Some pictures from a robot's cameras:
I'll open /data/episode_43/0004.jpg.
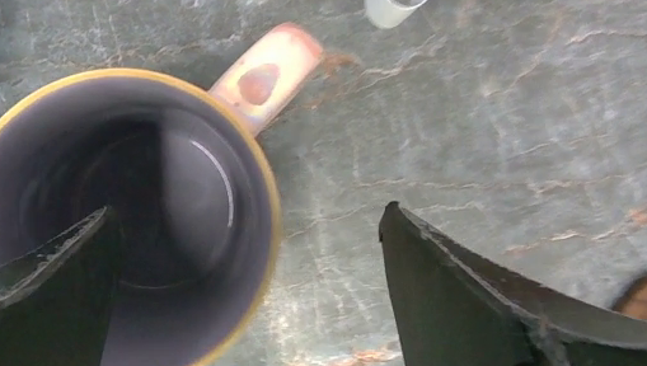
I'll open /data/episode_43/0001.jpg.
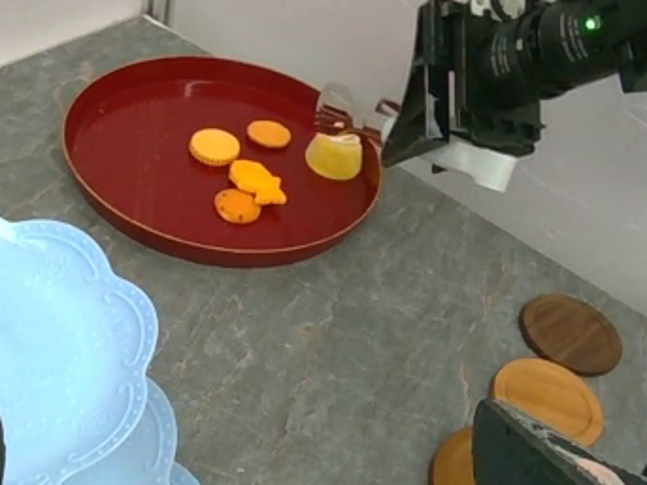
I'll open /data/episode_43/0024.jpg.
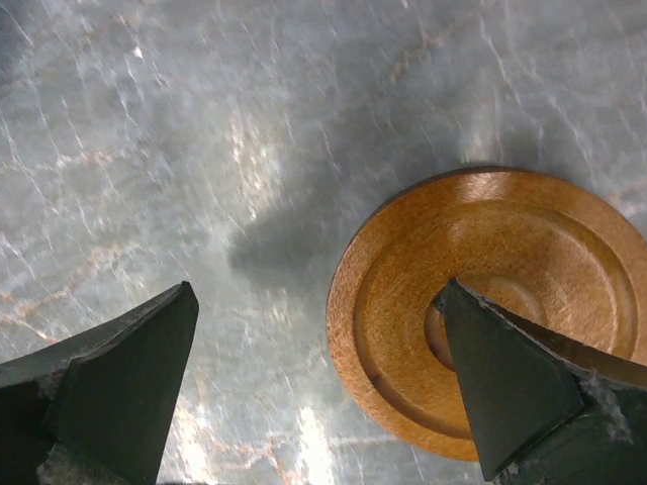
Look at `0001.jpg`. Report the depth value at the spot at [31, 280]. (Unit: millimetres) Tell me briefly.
The spot at [31, 280] sits about 350 millimetres away.
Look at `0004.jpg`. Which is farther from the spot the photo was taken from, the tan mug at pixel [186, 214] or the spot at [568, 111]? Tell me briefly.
The spot at [568, 111] lies farther out.
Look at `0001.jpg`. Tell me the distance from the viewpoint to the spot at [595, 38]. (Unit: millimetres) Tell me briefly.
Maybe 497 millimetres.
